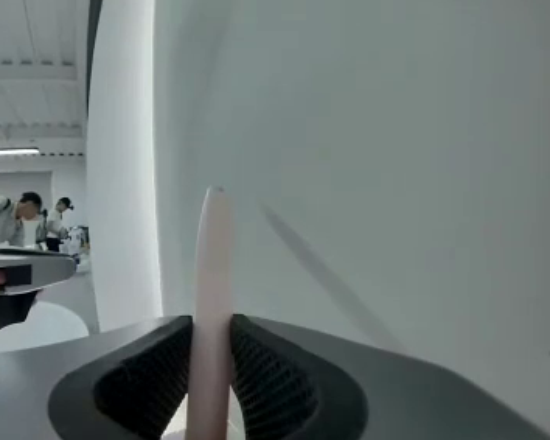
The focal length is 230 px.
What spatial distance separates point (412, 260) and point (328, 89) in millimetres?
121

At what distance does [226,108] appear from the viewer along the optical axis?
0.849 feet

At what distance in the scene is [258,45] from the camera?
0.658ft

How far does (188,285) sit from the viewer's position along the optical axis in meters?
0.393

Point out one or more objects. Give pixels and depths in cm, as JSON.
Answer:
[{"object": "handle", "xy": [210, 299], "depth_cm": 11.0}]

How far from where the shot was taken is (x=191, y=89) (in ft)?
1.098

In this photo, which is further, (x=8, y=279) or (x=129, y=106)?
(x=129, y=106)

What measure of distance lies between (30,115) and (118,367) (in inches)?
186.40

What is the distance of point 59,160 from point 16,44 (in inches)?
147.46

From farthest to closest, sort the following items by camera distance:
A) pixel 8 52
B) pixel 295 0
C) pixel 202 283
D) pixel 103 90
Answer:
pixel 8 52, pixel 103 90, pixel 295 0, pixel 202 283

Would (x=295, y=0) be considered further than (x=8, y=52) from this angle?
No

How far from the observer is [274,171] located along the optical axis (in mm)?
206

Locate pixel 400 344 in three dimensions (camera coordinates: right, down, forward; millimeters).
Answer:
(77, 74, 134)

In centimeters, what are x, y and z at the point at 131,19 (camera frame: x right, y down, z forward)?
(-43.3, -66.7, 51.5)

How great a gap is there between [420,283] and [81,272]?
170.0 cm

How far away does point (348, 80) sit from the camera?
0.143 meters

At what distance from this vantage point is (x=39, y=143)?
2910 millimetres

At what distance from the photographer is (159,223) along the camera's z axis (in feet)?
1.786
